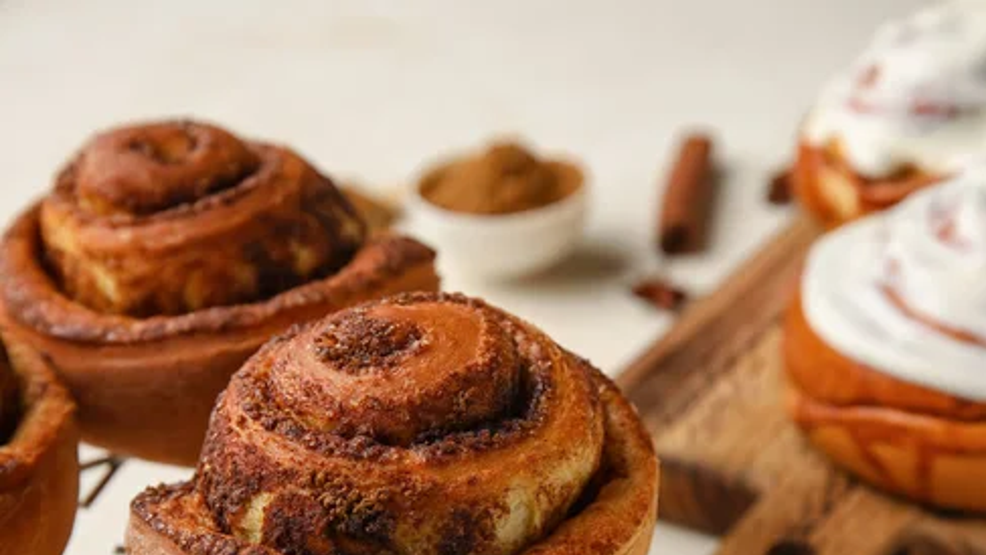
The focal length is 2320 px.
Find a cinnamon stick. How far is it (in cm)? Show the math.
Position in the image: (687, 199)
Endpoints: (677, 252), (699, 134)
Size in pixels = sqrt((699 - 677)^2 + (252 - 134)^2) = 120 px
Physical size ≈ 4.3 cm
Depth = focal length * physical size / size in pixels = 2320 * 4.3 / 120 = 83.1 cm
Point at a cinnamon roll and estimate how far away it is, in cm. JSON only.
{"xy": [391, 525], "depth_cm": 46.5}
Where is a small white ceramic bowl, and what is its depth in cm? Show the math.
Position in the image: (497, 233)
Endpoints: (405, 229), (582, 231)
Size in pixels = sqrt((582 - 405)^2 + (231 - 229)^2) = 177 px
Physical size ≈ 5.9 cm
Depth = focal length * physical size / size in pixels = 2320 * 5.9 / 177 = 77.3 cm
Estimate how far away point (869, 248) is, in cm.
67.6
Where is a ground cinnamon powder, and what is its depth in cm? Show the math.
Position in the image: (501, 181)
Endpoints: (420, 189), (580, 177)
Size in pixels = sqrt((580 - 420)^2 + (189 - 177)^2) = 160 px
Physical size ≈ 5.4 cm
Depth = focal length * physical size / size in pixels = 2320 * 5.4 / 160 = 78.3 cm
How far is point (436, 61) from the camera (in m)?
1.010
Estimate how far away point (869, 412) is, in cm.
64.5
